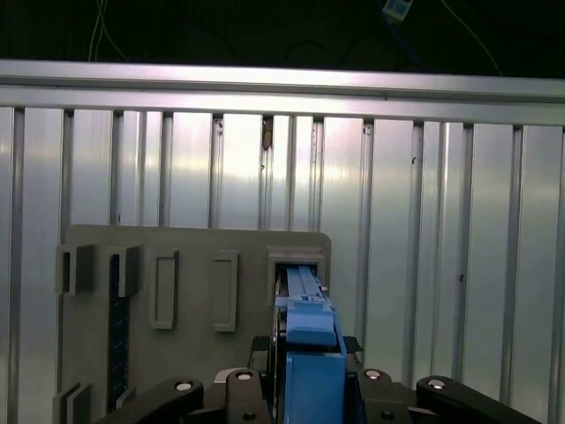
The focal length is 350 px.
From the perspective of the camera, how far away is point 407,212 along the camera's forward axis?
28.0 centimetres

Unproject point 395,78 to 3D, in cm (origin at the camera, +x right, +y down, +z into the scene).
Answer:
(9.2, -10.9, 27.6)

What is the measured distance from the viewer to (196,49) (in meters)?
1.08

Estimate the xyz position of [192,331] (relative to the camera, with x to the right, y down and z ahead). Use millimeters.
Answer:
(-68, 90, 271)

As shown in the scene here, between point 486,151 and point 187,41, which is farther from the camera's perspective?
point 187,41

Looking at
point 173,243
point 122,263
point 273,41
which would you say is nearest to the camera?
point 122,263

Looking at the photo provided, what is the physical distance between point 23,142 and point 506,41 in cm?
130.8

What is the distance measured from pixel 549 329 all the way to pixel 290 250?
0.22 meters

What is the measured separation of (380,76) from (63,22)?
122.5 cm

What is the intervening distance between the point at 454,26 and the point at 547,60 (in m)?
0.31

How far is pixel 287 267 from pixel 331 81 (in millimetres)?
152

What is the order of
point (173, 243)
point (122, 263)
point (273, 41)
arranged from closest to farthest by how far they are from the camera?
point (122, 263) → point (173, 243) → point (273, 41)

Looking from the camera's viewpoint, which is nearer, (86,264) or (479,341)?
(86,264)

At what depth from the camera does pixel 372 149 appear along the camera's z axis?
11.06 inches

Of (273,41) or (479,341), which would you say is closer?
(479,341)

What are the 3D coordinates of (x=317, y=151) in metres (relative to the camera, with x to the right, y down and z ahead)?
(0.030, -0.052, 0.283)

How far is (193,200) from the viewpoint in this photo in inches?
11.04

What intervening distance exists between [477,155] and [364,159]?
0.09 m

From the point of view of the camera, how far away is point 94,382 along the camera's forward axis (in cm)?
27.3

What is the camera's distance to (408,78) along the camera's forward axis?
0.28 m

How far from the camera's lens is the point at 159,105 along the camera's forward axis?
0.916ft

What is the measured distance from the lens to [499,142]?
0.917 feet

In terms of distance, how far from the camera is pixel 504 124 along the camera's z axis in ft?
0.91
